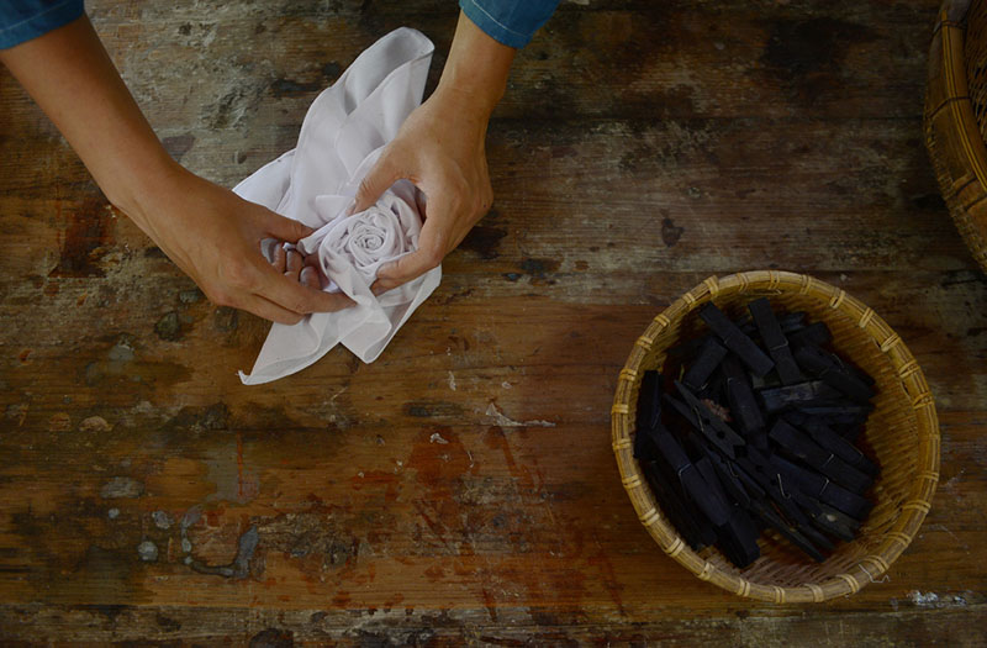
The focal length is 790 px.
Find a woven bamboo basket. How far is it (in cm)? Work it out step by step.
Location: (880, 436)
Endpoints: (712, 278), (877, 579)
Apparent size = √((877 - 712)² + (579 - 278)²) = 343 px
True size ≈ 24.0 cm
Depth = focal length · true size / apparent size = 790 · 24.0 / 343 = 55.3 cm
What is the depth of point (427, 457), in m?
0.612
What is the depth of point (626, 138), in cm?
67.9
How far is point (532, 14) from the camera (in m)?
0.526
